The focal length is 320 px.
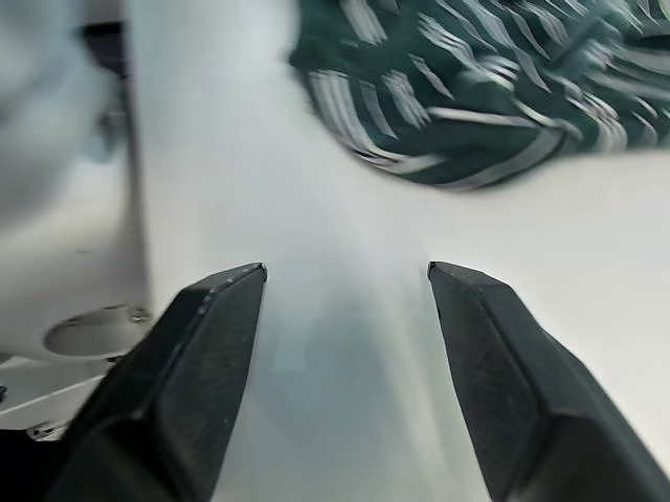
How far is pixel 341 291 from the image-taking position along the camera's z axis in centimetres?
11.8

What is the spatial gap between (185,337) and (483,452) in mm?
63

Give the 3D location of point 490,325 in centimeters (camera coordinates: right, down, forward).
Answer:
(2.9, 1.2, 6.2)

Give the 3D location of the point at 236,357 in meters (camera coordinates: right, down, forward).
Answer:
(-0.024, 0.021, 0.074)

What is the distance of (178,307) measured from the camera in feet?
0.220

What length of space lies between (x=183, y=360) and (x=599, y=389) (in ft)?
0.242

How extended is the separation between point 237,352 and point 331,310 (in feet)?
0.149

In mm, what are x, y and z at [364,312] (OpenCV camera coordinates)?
(9, 17, 115)

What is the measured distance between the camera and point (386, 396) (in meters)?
0.104

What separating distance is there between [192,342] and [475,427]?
6.1 cm

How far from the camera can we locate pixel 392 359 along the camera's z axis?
109mm

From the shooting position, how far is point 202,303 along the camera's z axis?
6.7cm

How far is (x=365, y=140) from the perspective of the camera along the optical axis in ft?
0.465

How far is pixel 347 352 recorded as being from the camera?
10.9 cm

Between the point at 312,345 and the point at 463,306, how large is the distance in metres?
0.055

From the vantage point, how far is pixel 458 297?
79 millimetres

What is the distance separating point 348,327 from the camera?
113 mm
